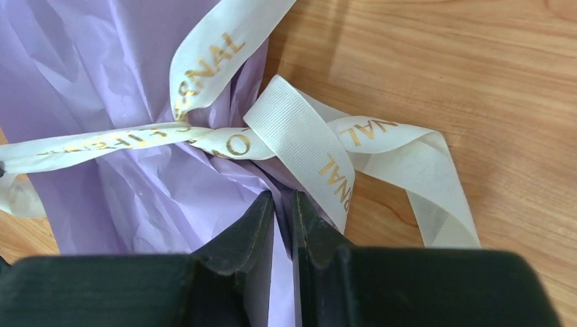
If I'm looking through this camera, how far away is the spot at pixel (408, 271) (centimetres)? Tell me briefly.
Estimated at 3.3 cm.
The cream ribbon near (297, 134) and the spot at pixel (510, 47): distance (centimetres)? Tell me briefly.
approx 9.9 cm
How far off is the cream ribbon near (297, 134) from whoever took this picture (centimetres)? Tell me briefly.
It's roughly 13.1 cm from the lens.
